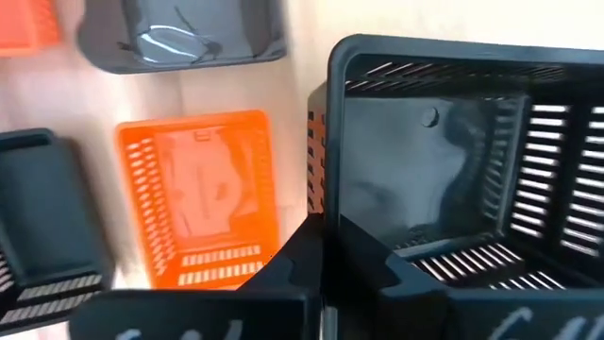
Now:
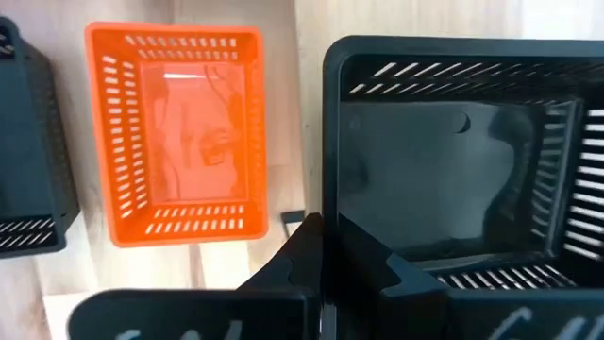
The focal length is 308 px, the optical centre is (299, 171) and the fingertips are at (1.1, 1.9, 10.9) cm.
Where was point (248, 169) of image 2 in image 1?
[261, 215]
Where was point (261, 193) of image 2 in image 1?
[274, 233]
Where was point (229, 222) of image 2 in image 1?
[249, 264]
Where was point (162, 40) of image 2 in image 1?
[179, 124]
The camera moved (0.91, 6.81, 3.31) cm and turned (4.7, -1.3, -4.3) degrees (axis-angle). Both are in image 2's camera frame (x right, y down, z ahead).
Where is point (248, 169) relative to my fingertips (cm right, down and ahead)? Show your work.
Same point in image 1: (261, 215)
Lens distortion: small
Without the rotation = (261, 215) rotated by (-4.7, 1.3, 4.3) degrees = (263, 238)
Shift in y = 238 - 169 = 69 px
Pixels from centre = 238 - 171 = 67 px
Depth = (focal length * move down - pixels from centre * move ahead) / shift = (308 * 6.81 - 67 * 3.31) / 69 = (2097.48 - 221.77) / 69 = 1875.71 / 69 = 27.2 cm
Right of the camera = (x - centre x) * depth / focal length = (248 - 299) * 27.2 / 308 = -4.5 cm
Down from the camera = (y - centre y) * depth / focal length = (169 - 171) * 27.2 / 308 = -0.2 cm
From the fingertips = (right, down, depth) - fingertips = (-4.5, -0.2, 27.2) - (1.1, 1.9, 10.9) = (-5.6, -2.1, 16.3) cm
Between the fingers? no
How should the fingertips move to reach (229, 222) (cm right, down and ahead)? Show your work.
Same point in image 1: (249, 264)
Lens distortion: small
Without the rotation = (249, 264) rotated by (-4.7, 1.3, 4.3) degrees = (247, 288)
Shift in y = 288 - 222 = 66 px
Pixels from centre = 288 - 171 = 117 px
Depth = (focal length * move down - pixels from centre * move ahead) / shift = (308 * 6.81 - 117 * 3.31) / 66 = (2097.48 - 387.27) / 66 = 1710.21 / 66 = 25.9 cm
Right of the camera = (x - centre x) * depth / focal length = (229 - 299) * 25.9 / 308 = -5.9 cm
Down from the camera = (y - centre y) * depth / focal length = (222 - 171) * 25.9 / 308 = 4.3 cm
From the fingertips = (right, down, depth) - fingertips = (-5.9, 4.3, 25.9) - (1.1, 1.9, 10.9) = (-7.0, 2.4, 15.0) cm
Between the fingers? no
